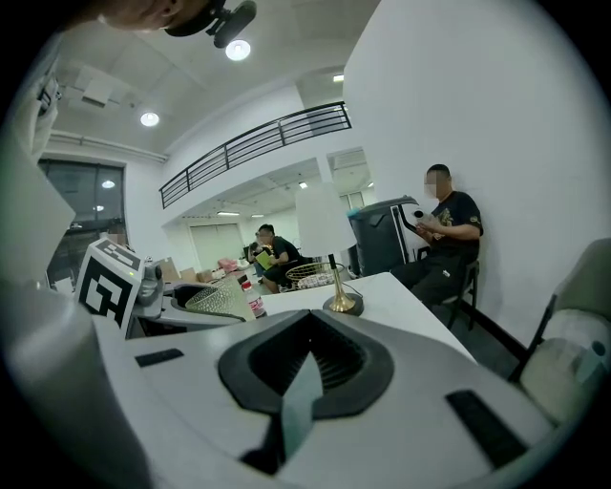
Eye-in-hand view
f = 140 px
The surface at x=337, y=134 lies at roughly 8 ft from the camera.
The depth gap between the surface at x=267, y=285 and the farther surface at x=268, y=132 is 4 ft.
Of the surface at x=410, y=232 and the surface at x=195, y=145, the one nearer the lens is the surface at x=410, y=232.
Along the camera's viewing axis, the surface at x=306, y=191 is 1 ft out.
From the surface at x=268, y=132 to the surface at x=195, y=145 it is 9 ft.
